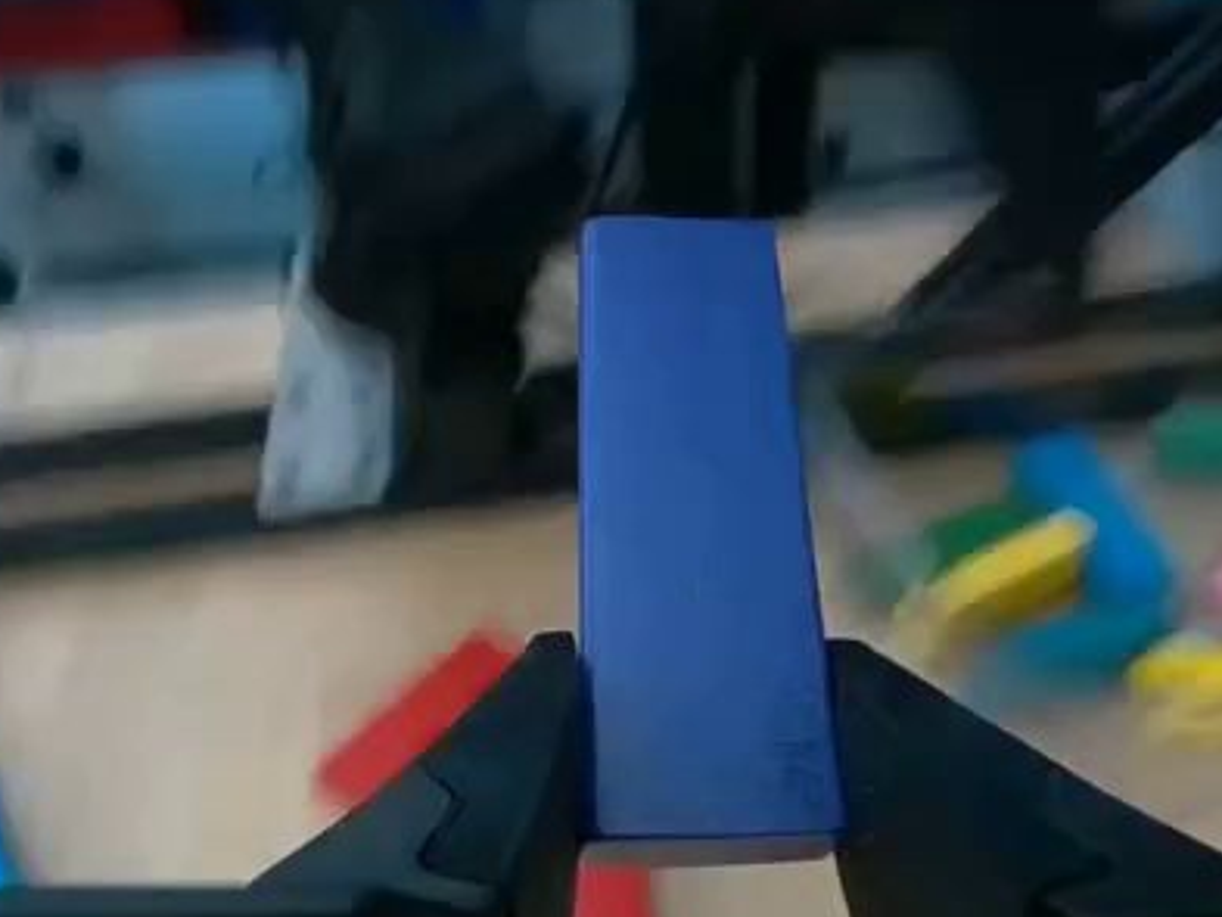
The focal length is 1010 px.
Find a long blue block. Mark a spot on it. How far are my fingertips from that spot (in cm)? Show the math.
Where the fingertips would meet: pixel (701, 702), depth ≈ 11.0 cm
Long blue block: pixel (701, 604), depth ≈ 10.0 cm
Ahead = object depth - fingertip depth = 10.0 - 11.0 = -1.0 cm
Right of the fingertips ≈ -0.1 cm
Down from the fingertips ≈ -1.1 cm
Distance = sqrt(ahead^2 + right^2 + down^2) = sqrt((-1.0)^2 + (-0.1)^2 + (-1.1)^2) = 1.5 cm
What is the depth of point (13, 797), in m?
0.33
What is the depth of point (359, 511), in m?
0.40
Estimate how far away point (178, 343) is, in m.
0.50
